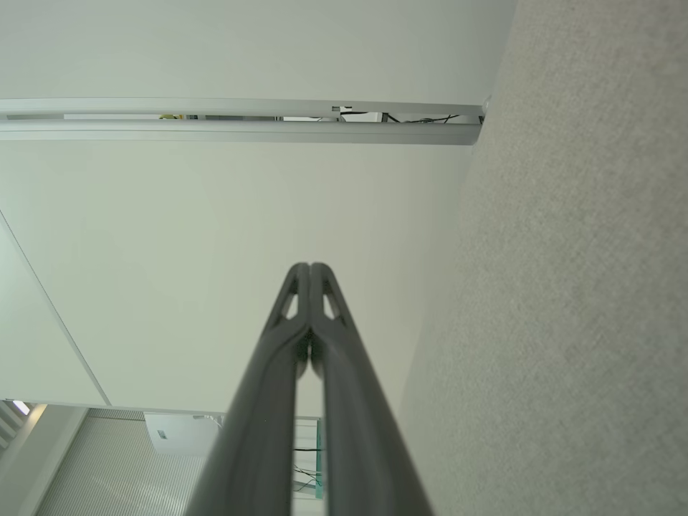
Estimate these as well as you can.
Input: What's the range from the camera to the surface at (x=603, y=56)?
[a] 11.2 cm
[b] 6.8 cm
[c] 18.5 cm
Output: [c] 18.5 cm
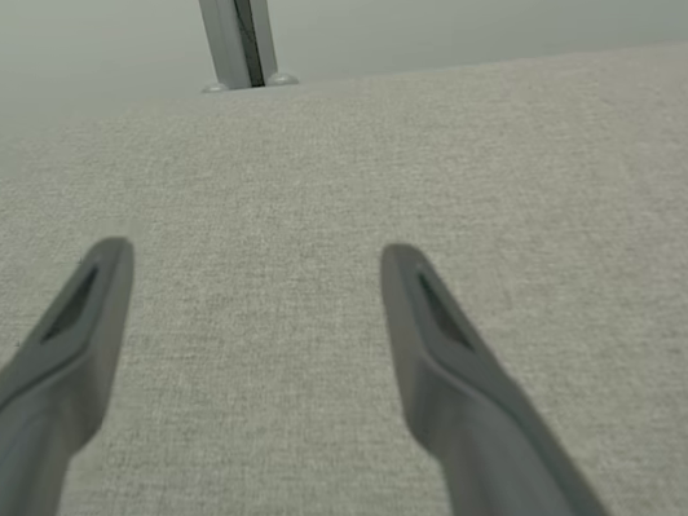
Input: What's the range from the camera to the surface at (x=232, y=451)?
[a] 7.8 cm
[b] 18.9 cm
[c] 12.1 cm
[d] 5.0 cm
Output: [b] 18.9 cm
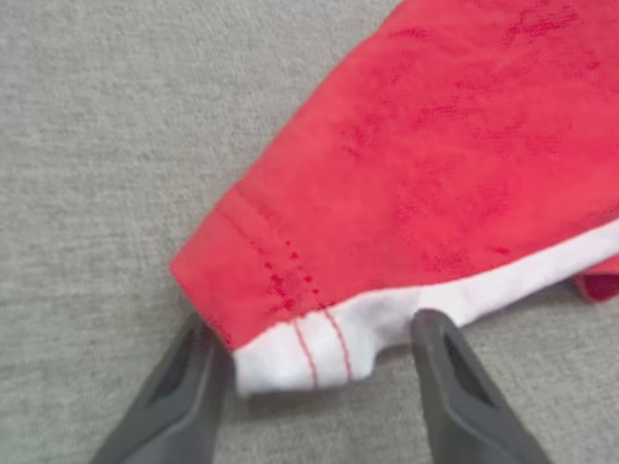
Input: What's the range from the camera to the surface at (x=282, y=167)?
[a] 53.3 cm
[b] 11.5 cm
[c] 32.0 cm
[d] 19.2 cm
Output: [b] 11.5 cm
